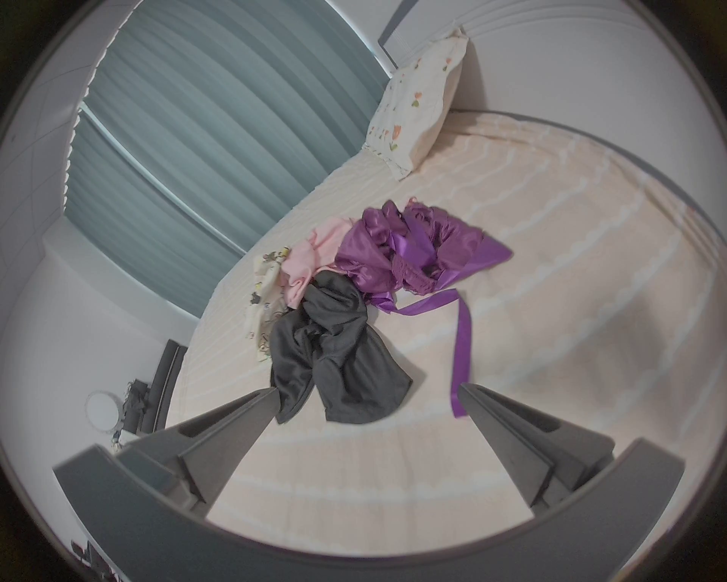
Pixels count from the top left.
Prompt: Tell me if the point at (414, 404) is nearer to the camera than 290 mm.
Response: Yes

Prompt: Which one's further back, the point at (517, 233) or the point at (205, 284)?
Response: point at (205, 284)

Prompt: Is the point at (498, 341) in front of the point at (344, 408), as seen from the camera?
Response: Yes

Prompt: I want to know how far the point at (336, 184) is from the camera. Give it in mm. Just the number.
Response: 816

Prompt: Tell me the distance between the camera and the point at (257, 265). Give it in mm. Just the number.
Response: 427

